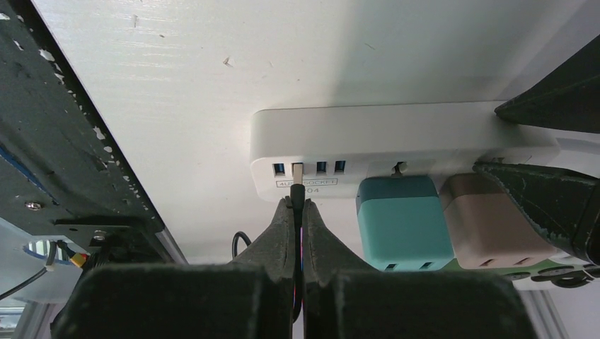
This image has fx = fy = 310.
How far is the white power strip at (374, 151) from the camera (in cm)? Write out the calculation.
Physical size ≈ 15.0 cm
Edge pixels: (251, 156), (558, 144)
Size in the image = √((558 - 251)² + (156 - 144)²) = 307 px
Distance from the camera = focal length · physical size / size in the image = 310 · 15.0 / 307 = 15.1 cm
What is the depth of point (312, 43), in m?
0.130
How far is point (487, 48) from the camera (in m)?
0.135
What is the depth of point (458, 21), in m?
0.124
